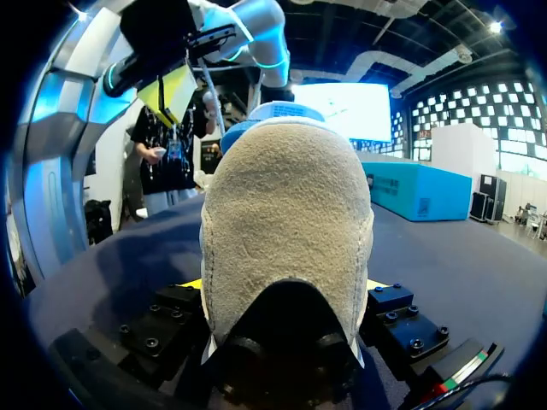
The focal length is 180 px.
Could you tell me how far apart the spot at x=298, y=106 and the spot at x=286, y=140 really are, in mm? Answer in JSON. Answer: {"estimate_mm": 121}
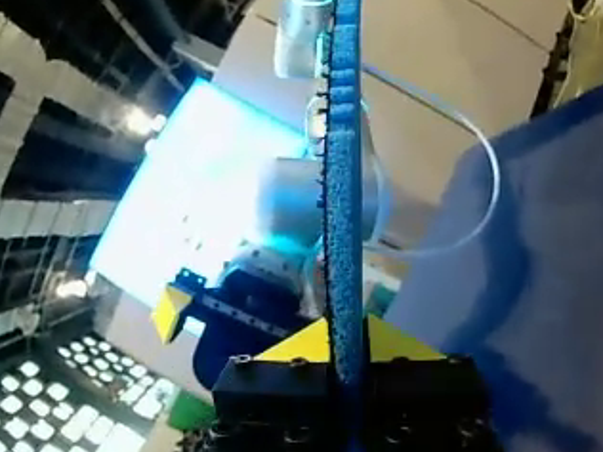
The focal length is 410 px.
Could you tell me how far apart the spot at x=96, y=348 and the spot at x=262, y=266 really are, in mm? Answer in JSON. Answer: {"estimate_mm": 7958}
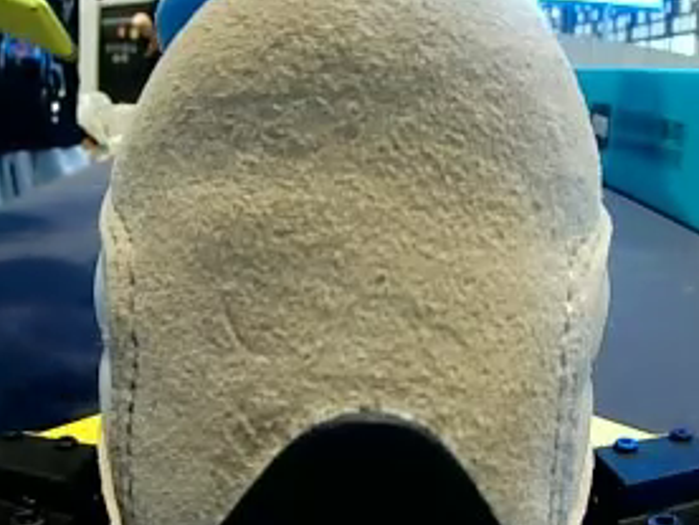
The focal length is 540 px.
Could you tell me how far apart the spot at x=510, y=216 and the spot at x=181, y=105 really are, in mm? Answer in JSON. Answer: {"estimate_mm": 44}
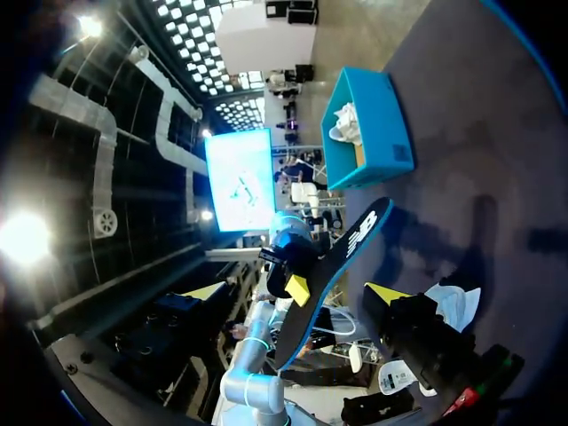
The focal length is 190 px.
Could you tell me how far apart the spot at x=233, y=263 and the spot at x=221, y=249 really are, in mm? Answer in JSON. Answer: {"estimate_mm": 805}
